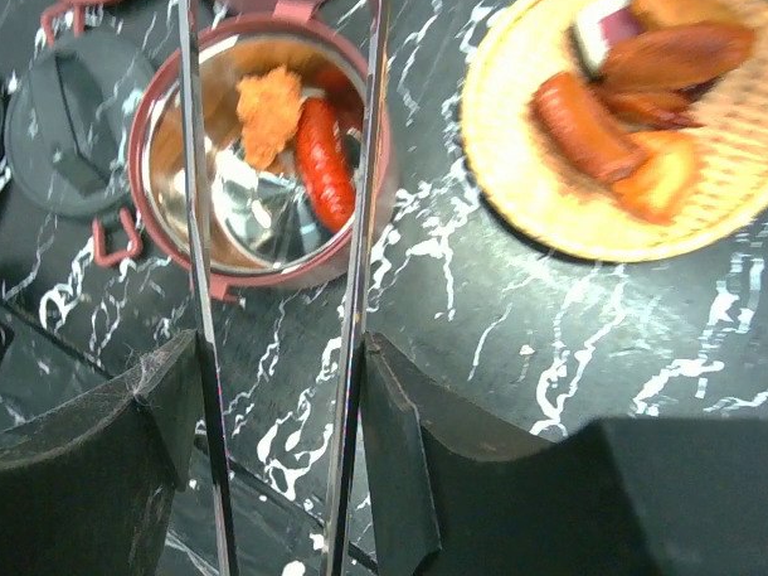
The Euclidean distance from the gripper fingertips to the flat orange woven plate located at (528, 217) is 0.22 meters.
The orange chunk located at (270, 103) sits 0.22 meters from the gripper's fingertips.
I need to move sideways to line up with the round maroon steel-lined bowl located at (144, 173), and the move is 0.08 meters left.
Ignoring sideways offset, the round maroon steel-lined bowl located at (144, 173) is ahead of the fingertips along the gripper's axis by 0.16 meters.
